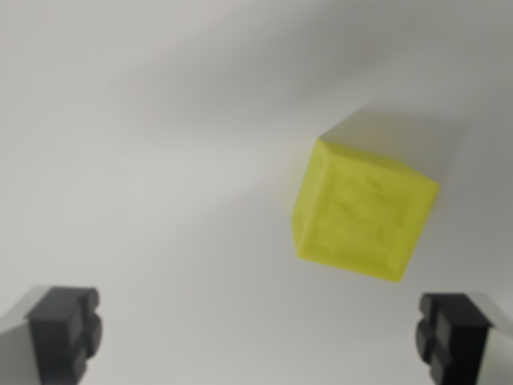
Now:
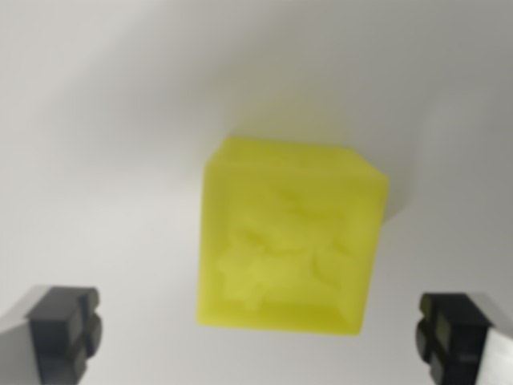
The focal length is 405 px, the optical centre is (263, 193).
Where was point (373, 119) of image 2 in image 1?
[421, 145]
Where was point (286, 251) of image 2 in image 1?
[364, 220]
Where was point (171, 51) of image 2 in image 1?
[296, 74]
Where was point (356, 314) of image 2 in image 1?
[398, 268]
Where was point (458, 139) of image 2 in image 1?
[475, 171]
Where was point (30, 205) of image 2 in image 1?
[166, 161]
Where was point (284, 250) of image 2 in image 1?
[363, 219]
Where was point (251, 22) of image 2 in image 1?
[355, 65]
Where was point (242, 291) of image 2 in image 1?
[329, 241]
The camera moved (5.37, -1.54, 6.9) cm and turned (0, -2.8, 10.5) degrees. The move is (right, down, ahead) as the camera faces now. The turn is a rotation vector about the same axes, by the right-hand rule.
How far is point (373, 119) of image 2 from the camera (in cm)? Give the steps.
Match in image 1: (421, 145)
Lens distortion: small
Corrected for the turn = (421, 145) rotated by (0, 2.8, -10.5) degrees = (432, 114)
Disparity in x = 432 - 373 = 59 px
Pixels from centre = 432 - 263 = 169 px
Depth = (focal length * move right - pixels from centre * move ahead) / disparity = (405 * 5.37 - 169 * 6.9) / 59 = (2174.85 - 1166.1) / 59 = 1008.75 / 59 = 17.1 cm
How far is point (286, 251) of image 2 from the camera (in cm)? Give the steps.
Match in image 1: (364, 220)
Lens distortion: small
Corrected for the turn = (364, 220) rotated by (0, 2.8, -10.5) degrees = (388, 199)
Disparity in x = 388 - 286 = 102 px
Pixels from centre = 388 - 263 = 125 px
Depth = (focal length * move right - pixels from centre * move ahead) / disparity = (405 * 5.37 - 125 * 6.9) / 102 = (2174.85 - 862.5) / 102 = 1312.35 / 102 = 12.9 cm
